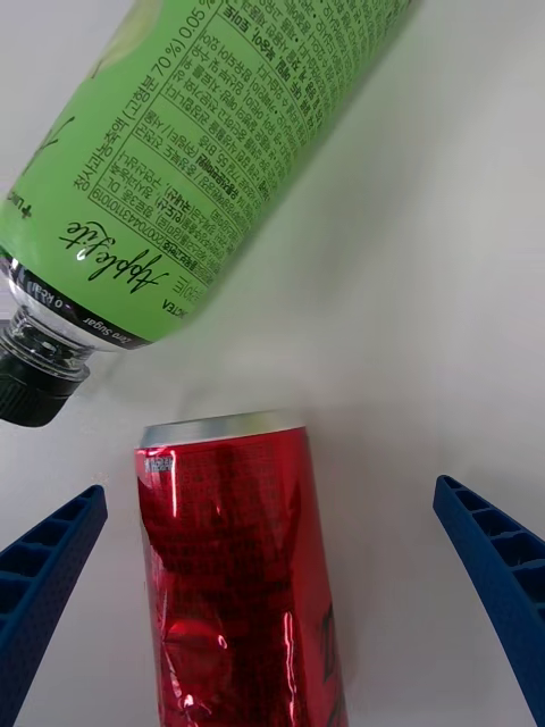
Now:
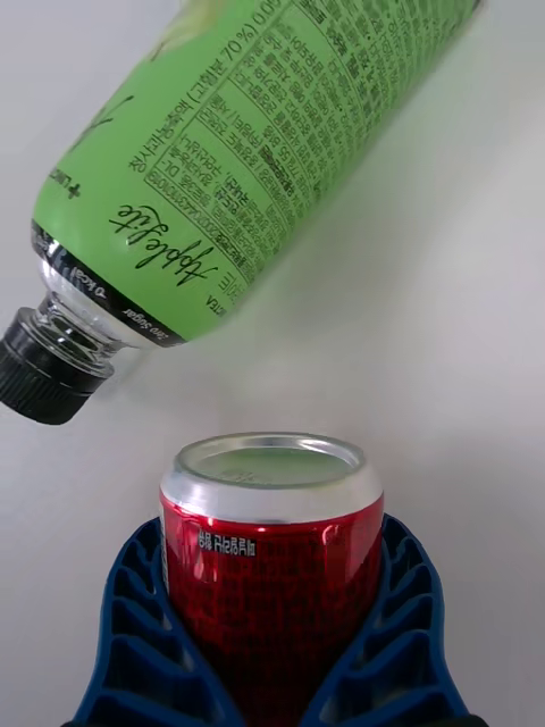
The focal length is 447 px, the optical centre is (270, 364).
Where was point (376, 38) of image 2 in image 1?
[304, 39]
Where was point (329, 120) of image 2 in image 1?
[265, 123]
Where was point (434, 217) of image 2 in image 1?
[390, 204]
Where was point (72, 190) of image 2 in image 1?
[24, 211]
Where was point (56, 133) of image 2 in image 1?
[28, 145]
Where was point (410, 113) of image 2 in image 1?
[363, 100]
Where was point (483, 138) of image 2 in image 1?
[436, 121]
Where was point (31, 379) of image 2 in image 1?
[8, 387]
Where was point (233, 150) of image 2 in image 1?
[171, 162]
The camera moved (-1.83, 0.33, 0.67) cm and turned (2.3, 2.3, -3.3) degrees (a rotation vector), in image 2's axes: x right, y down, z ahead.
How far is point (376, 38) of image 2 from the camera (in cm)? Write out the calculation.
Match in image 1: (304, 39)
Lens distortion: small
Without the rotation = (304, 39) rotated by (-2.3, -2.3, 3.3) degrees = (303, 68)
Shift in x = 303 - 376 = -73 px
Pixels from centre = 303 - 270 = 33 px
Depth = (focal length * move right - pixels from centre * move ahead) / shift = (447 * (-1.83) - 33 * 0.67) / (-73) = (-818.01 - 22.11) / (-73) = -840.12 / (-73) = 11.5 cm
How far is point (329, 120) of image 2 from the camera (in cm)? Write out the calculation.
Match in image 1: (265, 123)
Lens distortion: small
Without the rotation = (265, 123) rotated by (-2.3, -2.3, 3.3) degrees = (260, 145)
Shift in x = 260 - 329 = -69 px
Pixels from centre = 260 - 270 = -10 px
Depth = (focal length * move right - pixels from centre * move ahead) / shift = (447 * (-1.83) - (-10) * 0.67) / (-69) = (-818.01 - (-6.7)) / (-69) = -811.31 / (-69) = 11.8 cm
